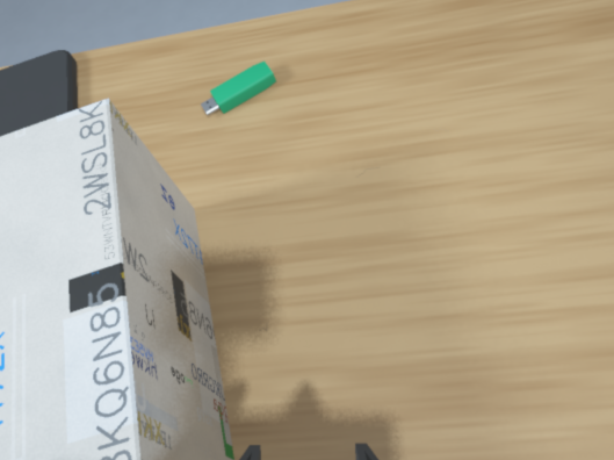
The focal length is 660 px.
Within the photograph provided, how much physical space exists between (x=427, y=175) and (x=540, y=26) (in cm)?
9.2

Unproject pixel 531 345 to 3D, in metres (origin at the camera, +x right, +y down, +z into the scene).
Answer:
(0.080, 0.041, 0.231)

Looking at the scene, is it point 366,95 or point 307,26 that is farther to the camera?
point 307,26

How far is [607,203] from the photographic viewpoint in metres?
0.25

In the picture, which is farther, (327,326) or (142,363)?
(327,326)

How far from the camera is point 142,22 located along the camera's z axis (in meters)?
1.48

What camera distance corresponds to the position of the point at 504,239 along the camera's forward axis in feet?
0.83

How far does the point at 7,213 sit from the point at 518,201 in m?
0.19

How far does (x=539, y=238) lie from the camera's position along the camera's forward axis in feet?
0.82

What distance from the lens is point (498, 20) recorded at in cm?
30.6

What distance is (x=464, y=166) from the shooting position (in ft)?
0.90

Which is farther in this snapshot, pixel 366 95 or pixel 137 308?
pixel 366 95

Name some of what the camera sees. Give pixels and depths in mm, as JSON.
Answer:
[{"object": "phone", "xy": [11, 100], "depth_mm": 350}, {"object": "plug", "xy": [239, 88], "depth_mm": 314}, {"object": "box", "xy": [78, 331], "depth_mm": 187}]

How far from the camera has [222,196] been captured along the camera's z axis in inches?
11.67

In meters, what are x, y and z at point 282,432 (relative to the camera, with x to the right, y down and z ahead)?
(-0.009, 0.074, 0.238)

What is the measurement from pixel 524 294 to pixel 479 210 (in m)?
0.04

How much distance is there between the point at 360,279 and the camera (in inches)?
10.24

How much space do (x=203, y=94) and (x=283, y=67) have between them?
42 millimetres
